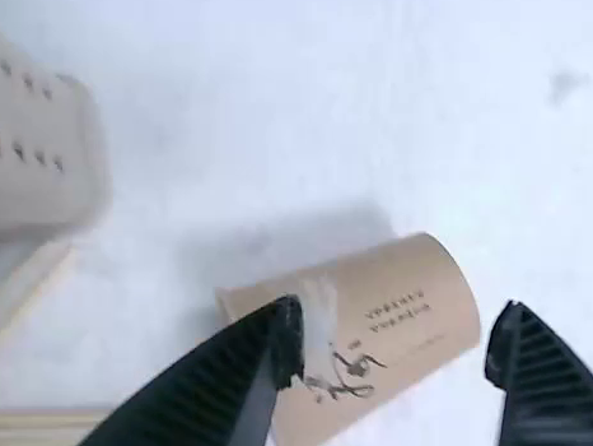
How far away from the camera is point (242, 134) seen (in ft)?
0.86

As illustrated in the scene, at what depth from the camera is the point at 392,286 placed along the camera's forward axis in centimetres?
20.4

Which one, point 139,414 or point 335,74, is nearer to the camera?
point 139,414

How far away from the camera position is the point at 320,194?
263mm

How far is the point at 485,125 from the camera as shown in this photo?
266 millimetres

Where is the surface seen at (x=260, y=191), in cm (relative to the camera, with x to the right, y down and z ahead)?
(-1.6, -1.4, 26.2)

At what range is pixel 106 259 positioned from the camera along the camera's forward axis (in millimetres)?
261

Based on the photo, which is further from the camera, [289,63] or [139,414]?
[289,63]

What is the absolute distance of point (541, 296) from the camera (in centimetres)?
26.5

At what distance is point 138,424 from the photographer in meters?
0.09

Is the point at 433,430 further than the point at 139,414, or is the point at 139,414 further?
the point at 433,430

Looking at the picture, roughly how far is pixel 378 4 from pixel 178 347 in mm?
182

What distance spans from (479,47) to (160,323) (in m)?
0.19

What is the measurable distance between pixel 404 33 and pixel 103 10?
0.14 meters

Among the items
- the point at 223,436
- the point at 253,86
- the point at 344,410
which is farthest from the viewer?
the point at 253,86

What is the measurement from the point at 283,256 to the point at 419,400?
0.09m

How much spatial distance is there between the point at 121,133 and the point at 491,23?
0.585 feet

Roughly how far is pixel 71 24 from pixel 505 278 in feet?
0.75

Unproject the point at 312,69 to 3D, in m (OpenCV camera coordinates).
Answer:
(0.007, -0.071, 0.265)

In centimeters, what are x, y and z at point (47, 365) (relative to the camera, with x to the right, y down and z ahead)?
(-10.9, 6.2, 26.0)

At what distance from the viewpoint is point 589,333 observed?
266 mm

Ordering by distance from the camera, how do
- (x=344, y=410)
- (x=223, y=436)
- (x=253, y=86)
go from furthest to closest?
1. (x=253, y=86)
2. (x=344, y=410)
3. (x=223, y=436)

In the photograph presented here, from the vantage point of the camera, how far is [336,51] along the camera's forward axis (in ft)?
0.87
